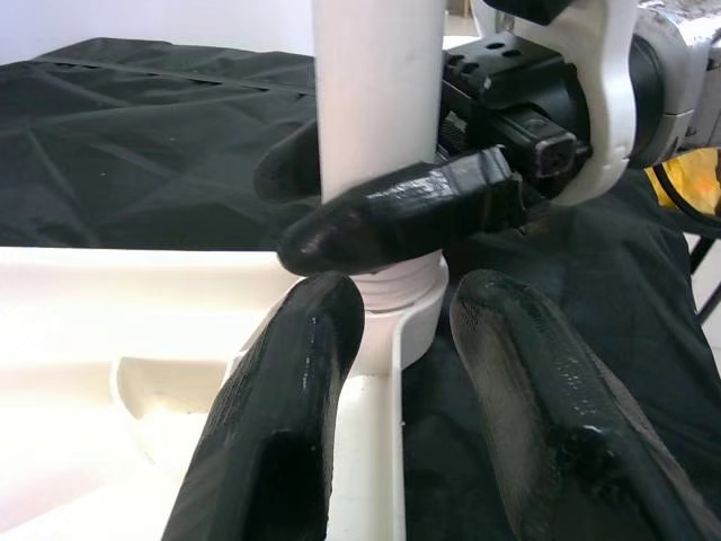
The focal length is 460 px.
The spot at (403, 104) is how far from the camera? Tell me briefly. 0.131 m, roughly.
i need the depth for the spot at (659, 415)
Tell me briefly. Its depth is about 0.194 m.
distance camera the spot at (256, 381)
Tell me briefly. About 0.064 m from the camera.
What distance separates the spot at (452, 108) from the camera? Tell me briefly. Estimated at 0.154 m.
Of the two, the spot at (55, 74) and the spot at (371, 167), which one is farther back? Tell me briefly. The spot at (55, 74) is further.
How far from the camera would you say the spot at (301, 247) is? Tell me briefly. Roughly 0.137 m.
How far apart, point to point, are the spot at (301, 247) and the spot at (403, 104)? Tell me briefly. Estimated: 0.051 m.
